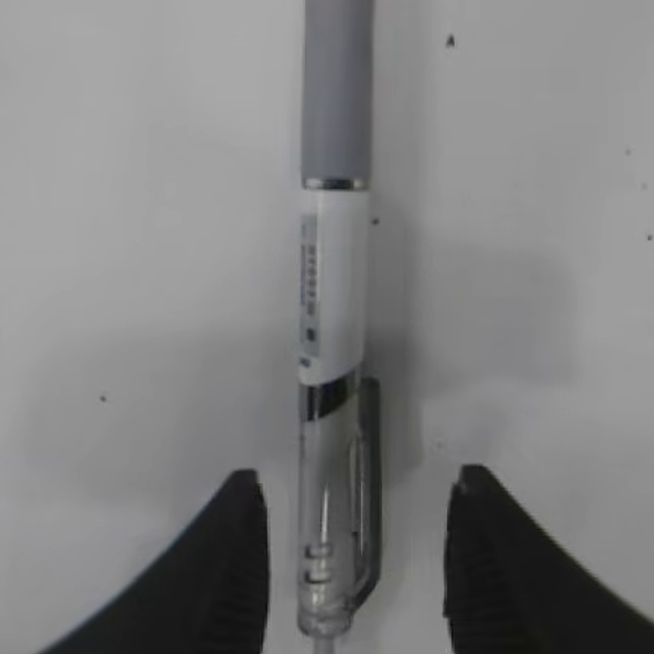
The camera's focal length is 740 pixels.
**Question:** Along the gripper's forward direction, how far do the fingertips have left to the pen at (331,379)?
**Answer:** About 14 millimetres

